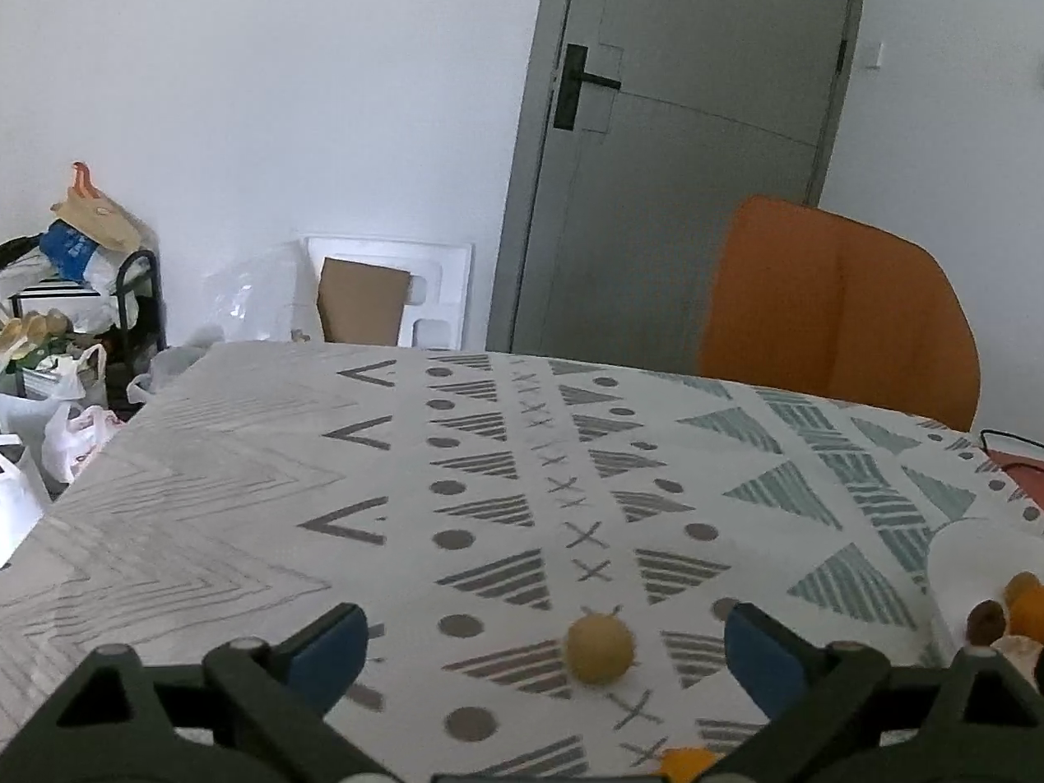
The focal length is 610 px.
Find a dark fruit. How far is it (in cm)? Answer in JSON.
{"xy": [984, 621], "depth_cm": 26.6}
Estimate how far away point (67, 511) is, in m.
0.248
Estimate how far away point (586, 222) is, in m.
1.587
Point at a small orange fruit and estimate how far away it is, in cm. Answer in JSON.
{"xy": [686, 761], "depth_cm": 19.2}
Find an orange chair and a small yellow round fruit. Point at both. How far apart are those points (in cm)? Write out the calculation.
Orange chair: at (836, 312), depth ~ 77.9 cm
Small yellow round fruit: at (600, 647), depth ~ 23.0 cm
Gap across the image ~ 47.9 cm
Depth gap = 77.9 - 23.0 = 54.9 cm
Straight-line distance = sqrt(gap across the image**2 + depth gap**2) = sqrt(47.9**2 + 54.9**2) = 72.9 cm
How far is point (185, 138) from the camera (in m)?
1.291
